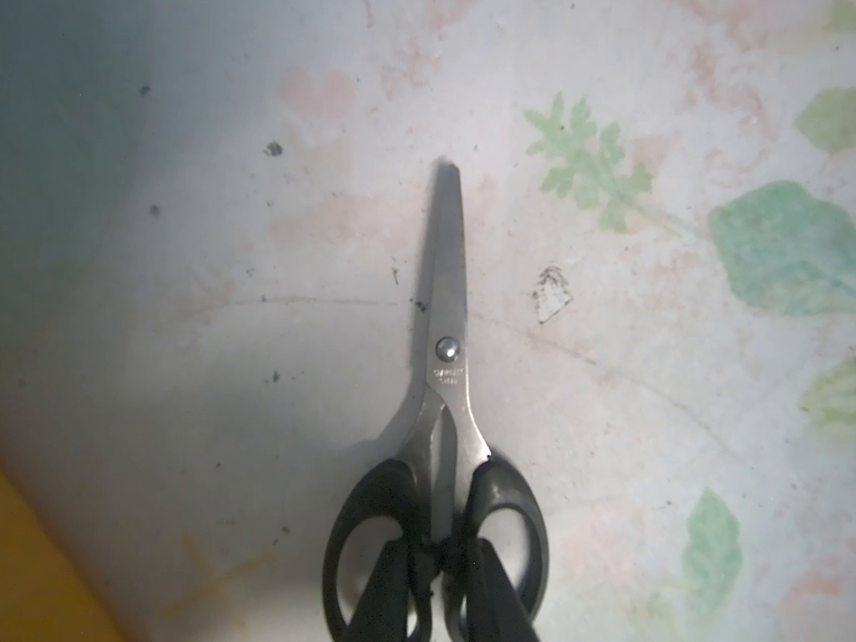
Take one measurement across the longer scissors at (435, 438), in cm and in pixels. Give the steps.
True size ~ 9.2 cm
Opposite edges: (435, 185), (435, 577)
Size in pixels = 577 - 185 = 392 px
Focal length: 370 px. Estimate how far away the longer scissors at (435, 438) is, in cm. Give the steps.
Depth = focal length * true size / size in pixels = 370 * 9.2 / 392 = 8.7 cm
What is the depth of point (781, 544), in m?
0.109
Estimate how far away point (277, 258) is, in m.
0.088
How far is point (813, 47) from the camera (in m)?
0.090
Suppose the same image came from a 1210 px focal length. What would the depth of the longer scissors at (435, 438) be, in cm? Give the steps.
Depth = focal length * true size / size in pixels = 1210 * 9.2 / 392 = 28.4 cm
